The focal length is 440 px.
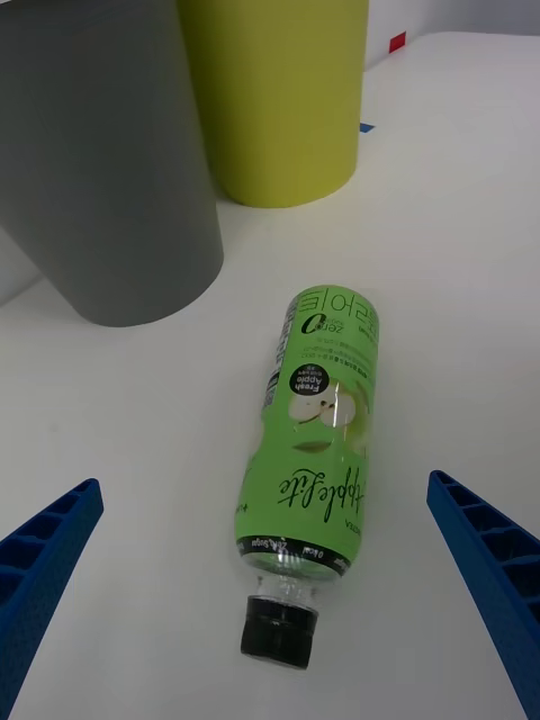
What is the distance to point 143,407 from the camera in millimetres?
329

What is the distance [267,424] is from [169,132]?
0.210 m

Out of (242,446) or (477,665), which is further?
(242,446)

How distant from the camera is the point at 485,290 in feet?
1.100

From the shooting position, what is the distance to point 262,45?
0.341 meters

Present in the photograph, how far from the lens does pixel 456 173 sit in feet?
1.470

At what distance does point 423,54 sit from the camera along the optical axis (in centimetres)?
66.7

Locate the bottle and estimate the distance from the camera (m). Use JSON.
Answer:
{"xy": [315, 440], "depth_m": 0.216}

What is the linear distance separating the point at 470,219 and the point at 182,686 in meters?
0.405

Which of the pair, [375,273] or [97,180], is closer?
[97,180]

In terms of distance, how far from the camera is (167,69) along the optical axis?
0.276 m

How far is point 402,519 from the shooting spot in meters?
0.241

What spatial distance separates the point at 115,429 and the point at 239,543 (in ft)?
0.504

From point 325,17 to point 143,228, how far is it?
0.218 m

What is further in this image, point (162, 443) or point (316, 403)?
point (162, 443)

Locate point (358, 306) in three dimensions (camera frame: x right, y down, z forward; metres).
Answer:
(0.056, -0.035, 0.274)

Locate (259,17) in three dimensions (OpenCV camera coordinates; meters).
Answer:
(-0.007, -0.257, 0.326)

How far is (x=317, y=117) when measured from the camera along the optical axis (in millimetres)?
398
